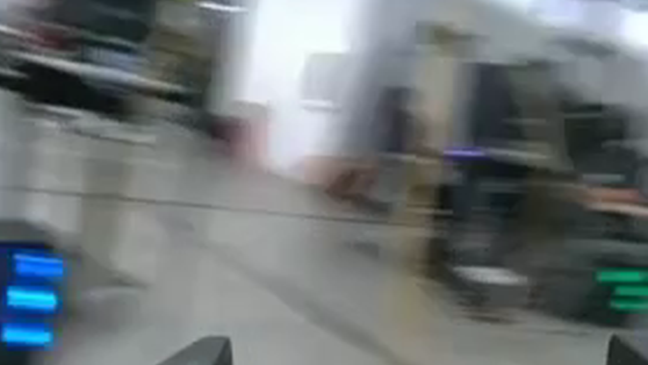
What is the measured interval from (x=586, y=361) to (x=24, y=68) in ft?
10.63

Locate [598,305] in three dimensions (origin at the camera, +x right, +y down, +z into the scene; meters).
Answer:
(1.803, 0.810, 4.840)

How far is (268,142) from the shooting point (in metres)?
5.99

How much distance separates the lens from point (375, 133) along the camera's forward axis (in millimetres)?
5838

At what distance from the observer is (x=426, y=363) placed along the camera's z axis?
3.56m

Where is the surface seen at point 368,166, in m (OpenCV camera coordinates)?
(0.351, -0.121, 5.913)

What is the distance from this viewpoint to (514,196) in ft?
16.32

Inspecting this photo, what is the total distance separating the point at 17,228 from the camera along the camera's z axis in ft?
8.48

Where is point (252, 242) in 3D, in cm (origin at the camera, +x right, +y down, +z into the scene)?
(-47.8, 41.0, 505.8)

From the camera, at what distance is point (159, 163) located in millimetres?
5825

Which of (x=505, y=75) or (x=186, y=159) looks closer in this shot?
(x=505, y=75)

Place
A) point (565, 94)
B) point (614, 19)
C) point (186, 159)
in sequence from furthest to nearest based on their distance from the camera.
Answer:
point (186, 159), point (614, 19), point (565, 94)

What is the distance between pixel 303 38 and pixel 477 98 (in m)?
1.54

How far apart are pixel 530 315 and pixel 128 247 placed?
258.9cm

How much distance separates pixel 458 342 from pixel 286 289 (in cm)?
99.8

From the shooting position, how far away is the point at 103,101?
304.6 centimetres

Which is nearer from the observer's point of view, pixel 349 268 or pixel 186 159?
pixel 349 268

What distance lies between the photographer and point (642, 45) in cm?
533.3

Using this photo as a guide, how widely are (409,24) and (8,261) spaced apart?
12.804 ft

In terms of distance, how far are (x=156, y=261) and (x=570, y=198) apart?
2.70 m

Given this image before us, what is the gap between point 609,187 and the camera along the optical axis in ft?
16.39

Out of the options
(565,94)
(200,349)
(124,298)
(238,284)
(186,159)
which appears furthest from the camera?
(186,159)
